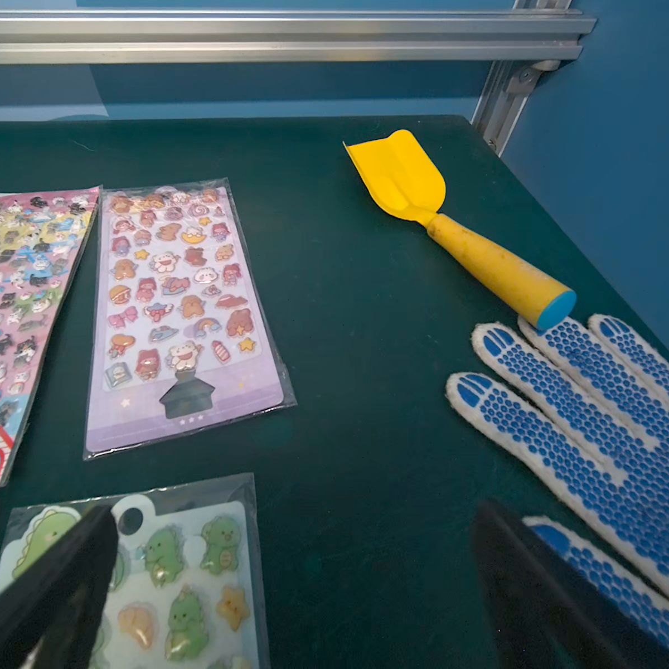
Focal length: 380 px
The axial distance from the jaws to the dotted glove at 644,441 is 0.09 metres.
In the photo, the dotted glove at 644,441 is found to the right of the gripper.
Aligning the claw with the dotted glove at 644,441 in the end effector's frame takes 0.18 metres right and 0.05 metres down.
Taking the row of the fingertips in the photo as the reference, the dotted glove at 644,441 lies above it.
